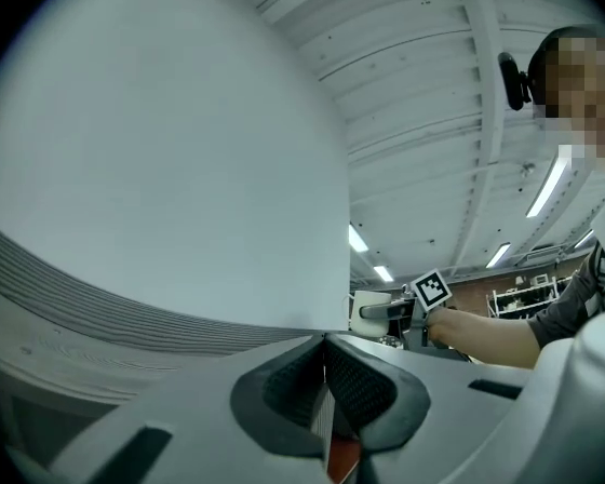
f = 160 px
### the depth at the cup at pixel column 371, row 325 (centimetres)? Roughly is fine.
About 29 cm

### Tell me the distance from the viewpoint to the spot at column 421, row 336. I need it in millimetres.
About 240 mm

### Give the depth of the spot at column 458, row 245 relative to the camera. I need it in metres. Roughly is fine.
About 2.49 m

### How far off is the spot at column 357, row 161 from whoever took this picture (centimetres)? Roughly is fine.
About 156 cm

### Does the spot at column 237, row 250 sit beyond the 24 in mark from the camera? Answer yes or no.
No

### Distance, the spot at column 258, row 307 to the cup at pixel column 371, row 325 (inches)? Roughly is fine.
About 9 in

